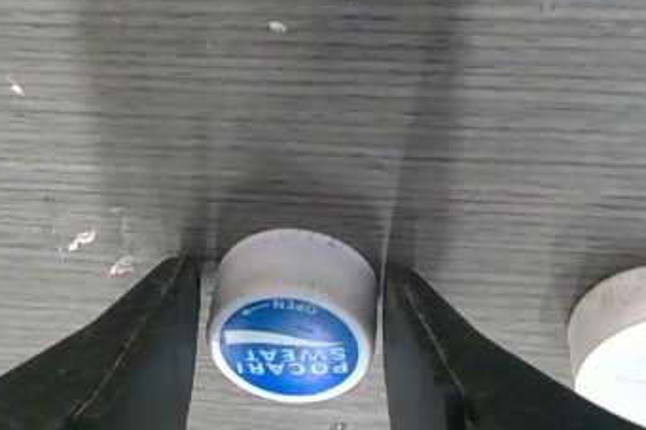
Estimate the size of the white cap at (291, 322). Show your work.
Actual size ≈ 3.1 cm
Endpoints: (281, 400), (305, 231)
Apparent size = √((305 - 281)² + (400 - 231)²) = 171 px
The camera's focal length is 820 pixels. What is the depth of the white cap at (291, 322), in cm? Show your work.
Distance = focal length · actual size / apparent size = 820 · 3.1 / 171 = 14.9 cm
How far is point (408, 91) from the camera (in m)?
0.127
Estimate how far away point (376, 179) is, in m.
0.137
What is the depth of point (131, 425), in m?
0.092
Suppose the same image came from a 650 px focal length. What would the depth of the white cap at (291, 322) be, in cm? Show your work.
Distance = focal length · actual size / apparent size = 650 · 3.1 / 171 = 11.8 cm
